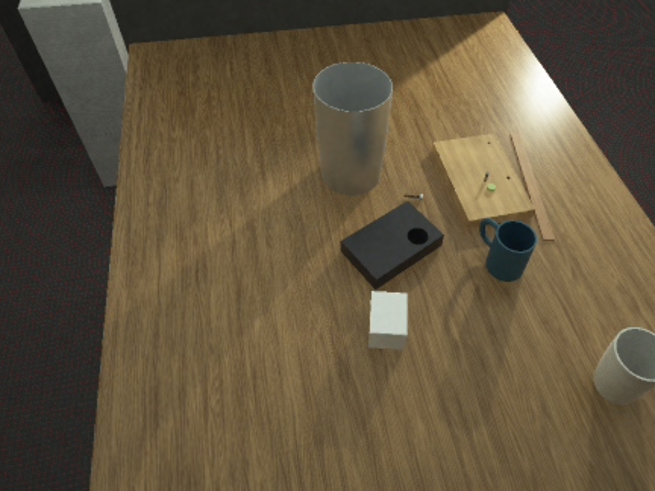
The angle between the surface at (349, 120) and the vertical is 0°.
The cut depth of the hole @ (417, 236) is 0.029 m.
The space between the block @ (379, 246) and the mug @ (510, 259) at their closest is 0.062 m.
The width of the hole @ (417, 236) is 0.036 m.
